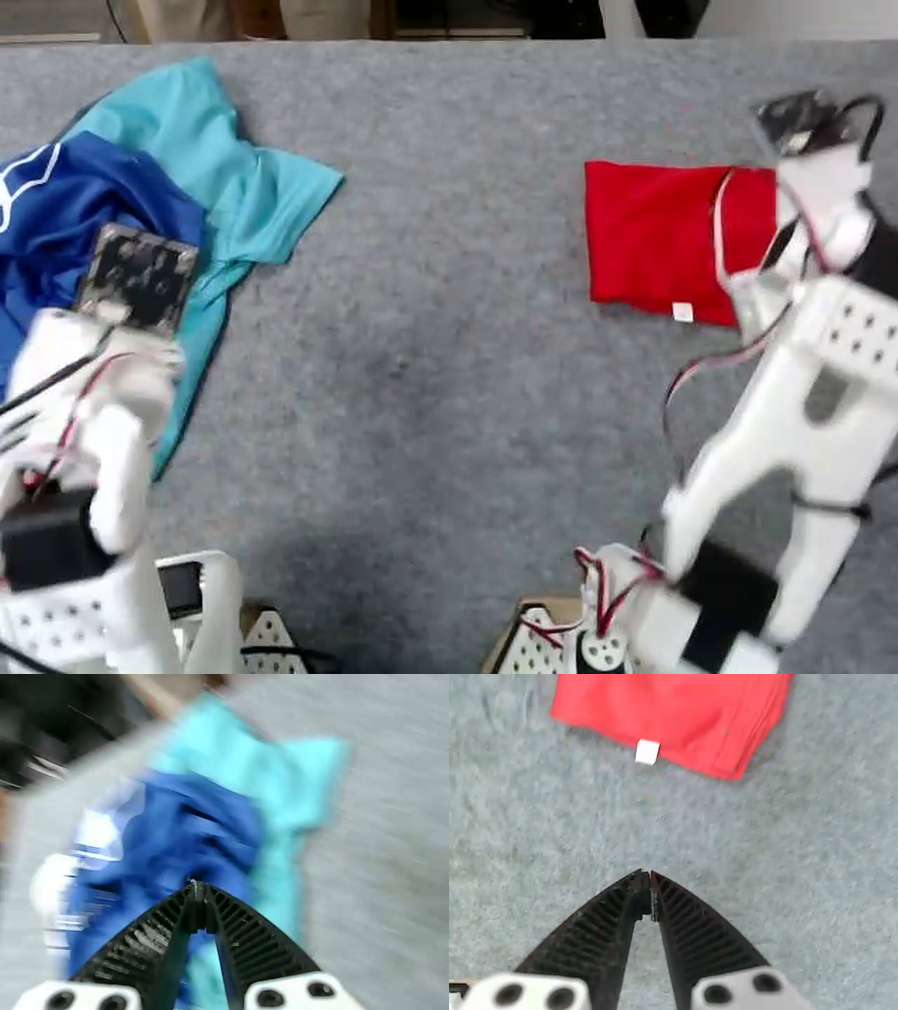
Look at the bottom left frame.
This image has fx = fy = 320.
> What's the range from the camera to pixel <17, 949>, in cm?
Looks like 49 centimetres.
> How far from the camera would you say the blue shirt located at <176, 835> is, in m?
The blue shirt located at <176, 835> sits about 0.31 metres away.
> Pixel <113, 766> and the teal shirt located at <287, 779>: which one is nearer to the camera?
The nearer one is the teal shirt located at <287, 779>.
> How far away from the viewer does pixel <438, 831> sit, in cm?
The depth is 26 centimetres.
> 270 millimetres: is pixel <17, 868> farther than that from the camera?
yep
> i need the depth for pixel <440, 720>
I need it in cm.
29 centimetres or so.
